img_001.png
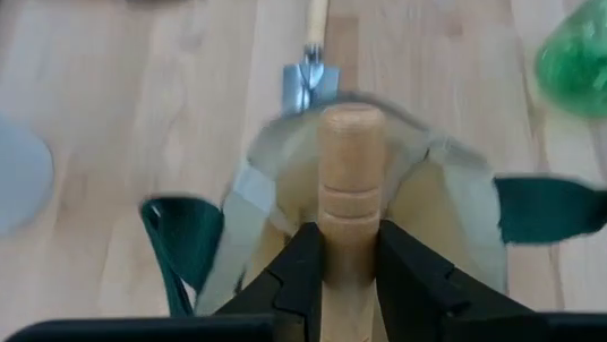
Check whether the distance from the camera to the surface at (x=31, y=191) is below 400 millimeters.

yes

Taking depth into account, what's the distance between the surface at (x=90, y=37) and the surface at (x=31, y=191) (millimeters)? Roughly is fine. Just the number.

152

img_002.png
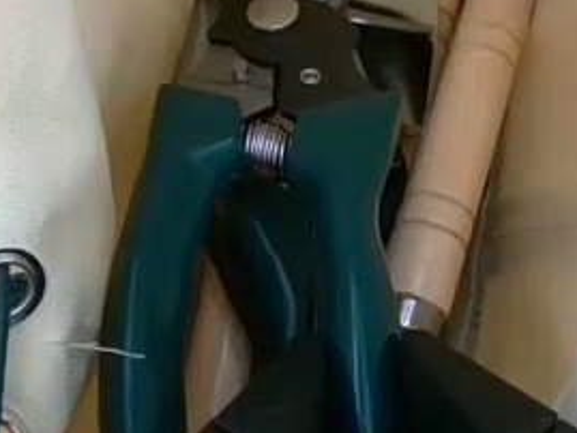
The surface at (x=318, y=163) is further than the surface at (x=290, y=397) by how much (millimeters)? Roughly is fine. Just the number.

37

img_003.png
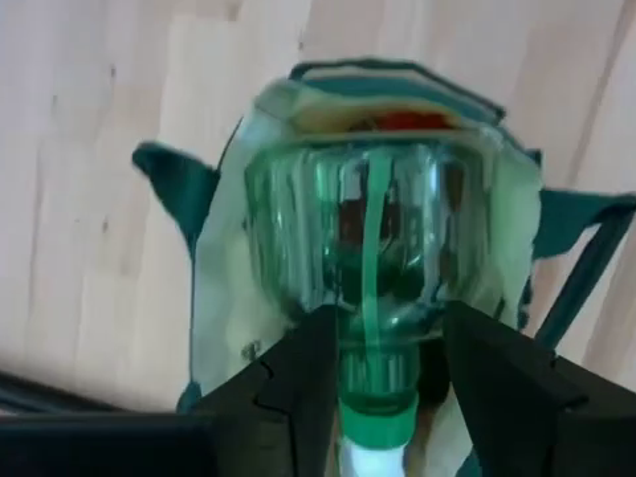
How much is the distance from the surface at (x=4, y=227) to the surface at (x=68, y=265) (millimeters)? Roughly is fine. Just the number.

59

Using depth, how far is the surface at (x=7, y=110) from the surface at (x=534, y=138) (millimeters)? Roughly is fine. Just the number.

371

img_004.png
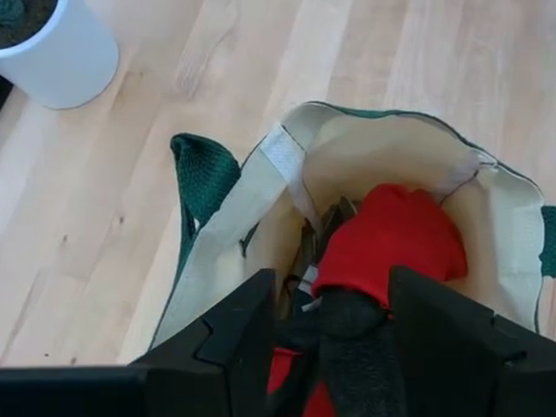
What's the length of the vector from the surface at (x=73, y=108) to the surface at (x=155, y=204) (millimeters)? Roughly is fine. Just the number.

131

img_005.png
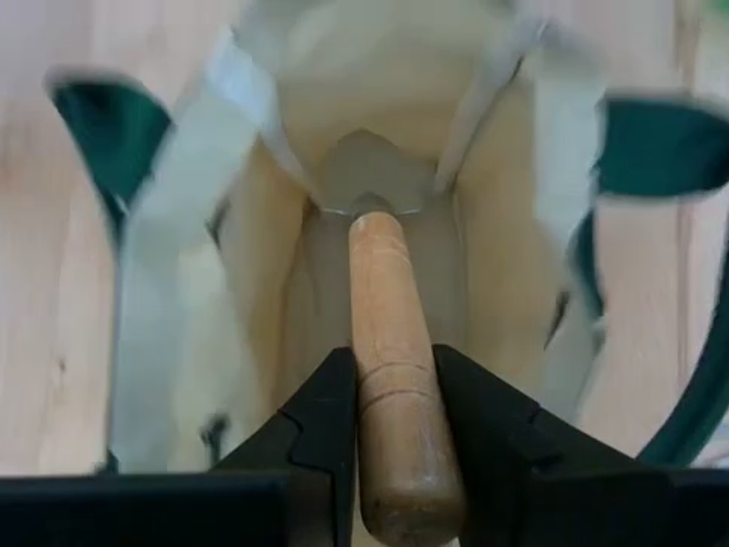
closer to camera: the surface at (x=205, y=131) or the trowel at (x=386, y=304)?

trowel at (x=386, y=304)

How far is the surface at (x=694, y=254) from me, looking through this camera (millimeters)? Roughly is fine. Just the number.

256

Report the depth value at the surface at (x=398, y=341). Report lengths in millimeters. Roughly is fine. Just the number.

96

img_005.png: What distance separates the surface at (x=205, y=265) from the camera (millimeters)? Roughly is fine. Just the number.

133

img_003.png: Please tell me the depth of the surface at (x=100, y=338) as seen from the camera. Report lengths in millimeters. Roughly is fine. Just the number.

349

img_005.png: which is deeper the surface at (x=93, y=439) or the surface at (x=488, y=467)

surface at (x=93, y=439)

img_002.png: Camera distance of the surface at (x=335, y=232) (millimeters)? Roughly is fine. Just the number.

109

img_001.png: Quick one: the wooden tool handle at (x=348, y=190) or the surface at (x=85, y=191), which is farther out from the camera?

surface at (x=85, y=191)

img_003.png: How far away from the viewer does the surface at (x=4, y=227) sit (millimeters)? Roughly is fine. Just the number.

347

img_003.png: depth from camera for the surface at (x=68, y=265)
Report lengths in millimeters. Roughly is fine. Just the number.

342

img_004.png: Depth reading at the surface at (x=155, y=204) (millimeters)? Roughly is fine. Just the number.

315

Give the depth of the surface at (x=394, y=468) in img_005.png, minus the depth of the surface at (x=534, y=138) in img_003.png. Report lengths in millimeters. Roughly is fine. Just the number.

-186

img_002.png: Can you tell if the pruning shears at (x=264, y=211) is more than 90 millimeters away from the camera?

yes

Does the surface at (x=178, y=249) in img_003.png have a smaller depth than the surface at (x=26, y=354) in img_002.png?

no

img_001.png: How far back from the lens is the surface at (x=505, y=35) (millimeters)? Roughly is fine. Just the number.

320

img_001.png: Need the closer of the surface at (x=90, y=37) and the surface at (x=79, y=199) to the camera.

surface at (x=79, y=199)

